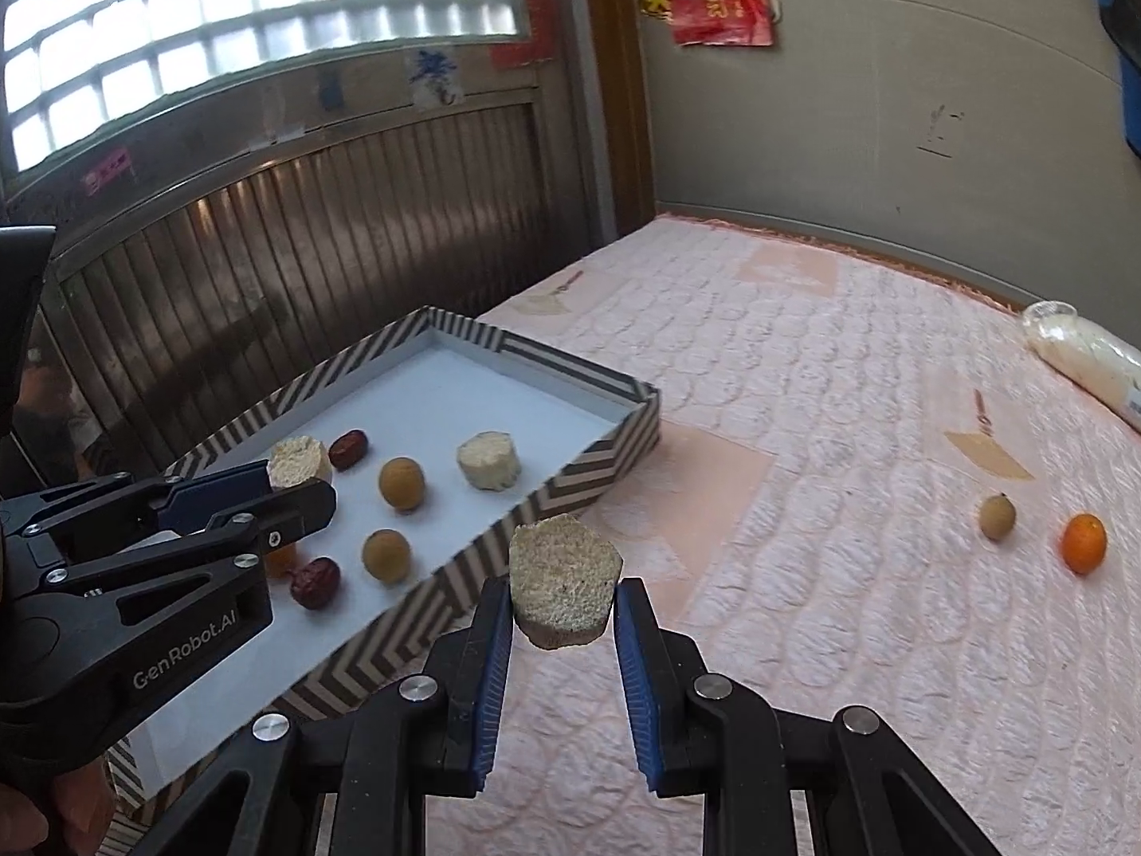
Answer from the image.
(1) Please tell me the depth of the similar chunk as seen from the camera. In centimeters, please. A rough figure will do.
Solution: It's 12 cm away.
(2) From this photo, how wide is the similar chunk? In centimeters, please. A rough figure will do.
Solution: I'd estimate 3 cm.
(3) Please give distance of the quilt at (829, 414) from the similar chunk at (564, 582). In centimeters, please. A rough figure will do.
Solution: It's about 24 cm.
